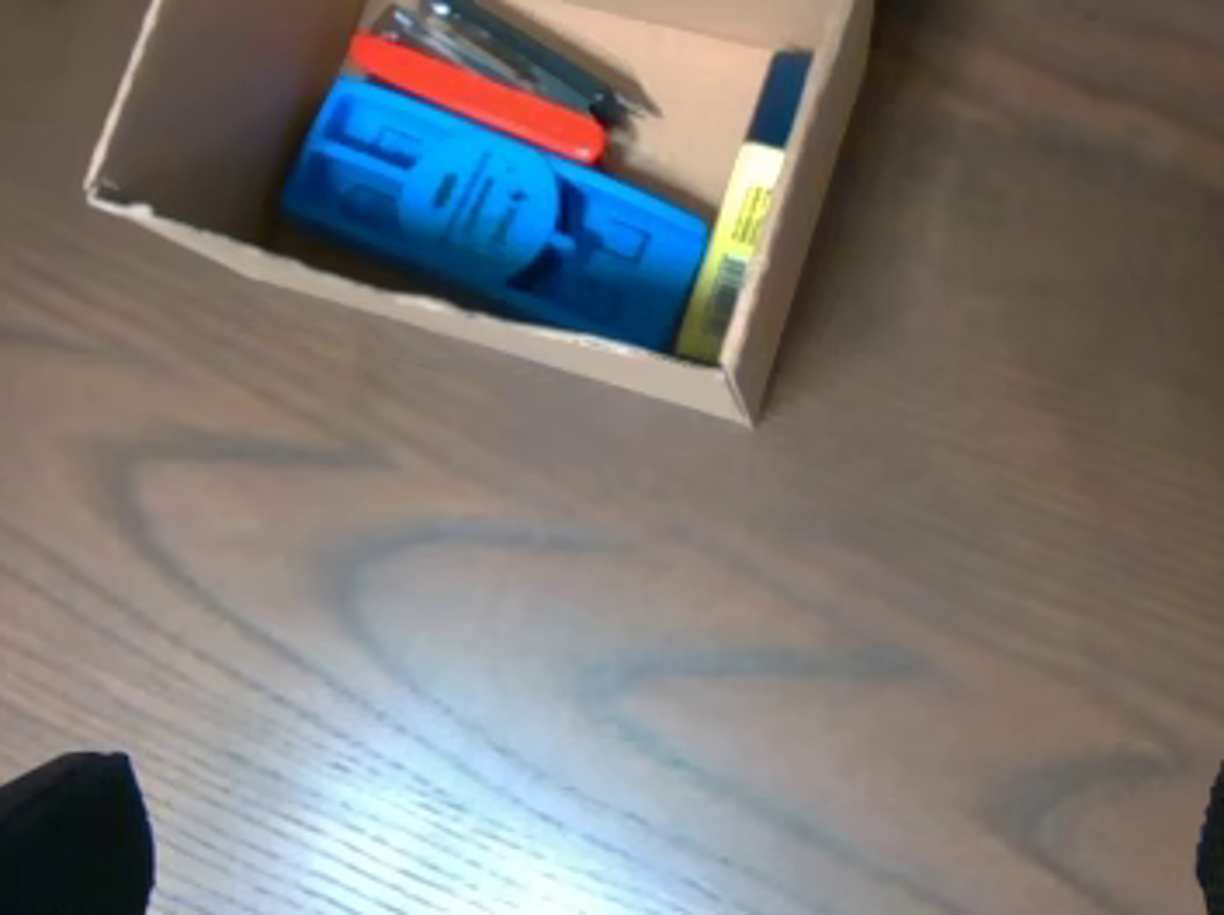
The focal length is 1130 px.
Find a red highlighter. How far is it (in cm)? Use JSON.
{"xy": [459, 91], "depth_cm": 38.3}
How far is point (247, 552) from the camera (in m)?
0.396
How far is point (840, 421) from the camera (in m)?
0.376
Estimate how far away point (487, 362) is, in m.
0.394
